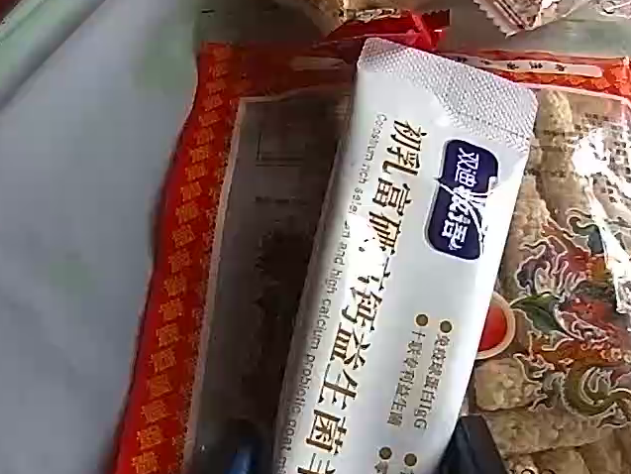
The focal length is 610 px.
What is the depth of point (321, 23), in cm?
18.4
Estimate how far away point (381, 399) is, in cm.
10.6
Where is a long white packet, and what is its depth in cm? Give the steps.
Pixel: (429, 165)
Endpoints: (282, 395), (446, 442)
Apparent size = sqrt((446 - 282)**2 + (442 - 395)**2) = 171 px
Real size ~ 3.1 cm
Depth = focal length * real size / apparent size = 610 * 3.1 / 171 = 11.1 cm
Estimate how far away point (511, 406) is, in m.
0.129
